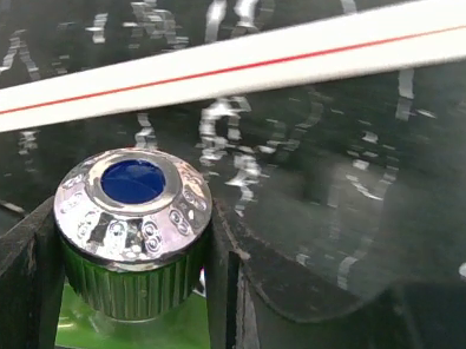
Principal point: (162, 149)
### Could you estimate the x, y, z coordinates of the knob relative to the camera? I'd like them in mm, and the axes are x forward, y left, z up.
(119, 7, -12)

